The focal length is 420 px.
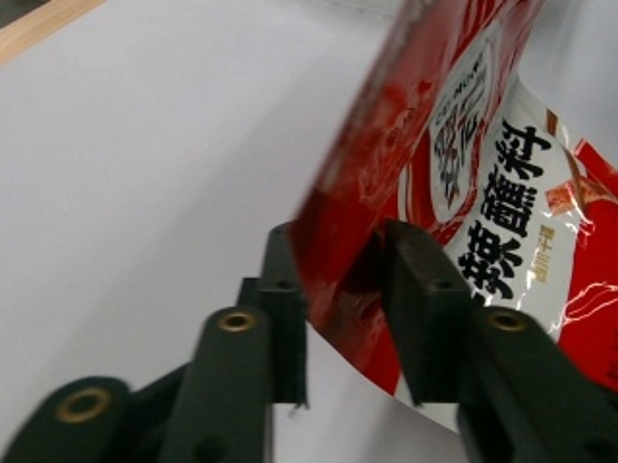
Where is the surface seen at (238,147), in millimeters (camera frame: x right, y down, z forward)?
(-46, -55, 272)

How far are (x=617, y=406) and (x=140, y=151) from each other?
272 mm

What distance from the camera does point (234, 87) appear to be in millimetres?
308

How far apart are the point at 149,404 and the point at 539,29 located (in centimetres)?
40.3

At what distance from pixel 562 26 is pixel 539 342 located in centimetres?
38.2

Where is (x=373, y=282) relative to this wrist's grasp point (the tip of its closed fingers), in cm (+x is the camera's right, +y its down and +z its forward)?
(1.0, 0.6, 0.2)

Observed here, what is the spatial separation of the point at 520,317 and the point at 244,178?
205 millimetres

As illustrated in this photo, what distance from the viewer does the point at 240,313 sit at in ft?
0.244

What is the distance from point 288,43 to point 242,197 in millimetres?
163

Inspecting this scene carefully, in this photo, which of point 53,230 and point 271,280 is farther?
point 53,230

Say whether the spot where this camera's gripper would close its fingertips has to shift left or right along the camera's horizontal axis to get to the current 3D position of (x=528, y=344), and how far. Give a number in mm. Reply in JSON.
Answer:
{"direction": "right", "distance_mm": 27}

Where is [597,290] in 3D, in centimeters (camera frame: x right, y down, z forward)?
(14.4, 2.9, 20.9)

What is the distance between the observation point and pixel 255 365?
0.202ft

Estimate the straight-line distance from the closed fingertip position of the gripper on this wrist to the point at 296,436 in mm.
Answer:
100

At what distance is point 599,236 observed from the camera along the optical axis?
0.740 feet

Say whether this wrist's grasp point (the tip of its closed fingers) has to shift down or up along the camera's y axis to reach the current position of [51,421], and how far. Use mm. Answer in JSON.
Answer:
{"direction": "down", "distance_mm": 18}

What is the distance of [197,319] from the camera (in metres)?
0.204

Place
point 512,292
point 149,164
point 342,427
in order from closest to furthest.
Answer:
point 342,427 → point 512,292 → point 149,164

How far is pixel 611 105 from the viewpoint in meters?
0.291

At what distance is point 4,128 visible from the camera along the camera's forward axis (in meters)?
0.286

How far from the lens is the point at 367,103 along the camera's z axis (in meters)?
0.085

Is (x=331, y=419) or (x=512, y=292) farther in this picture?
(x=512, y=292)

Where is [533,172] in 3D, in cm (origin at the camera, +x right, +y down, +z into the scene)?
(13.2, -3.5, 24.7)

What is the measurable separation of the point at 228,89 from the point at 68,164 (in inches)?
4.76

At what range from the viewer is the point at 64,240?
0.232m

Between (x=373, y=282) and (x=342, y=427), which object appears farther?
(x=342, y=427)

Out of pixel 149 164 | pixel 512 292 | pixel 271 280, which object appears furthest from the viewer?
pixel 149 164
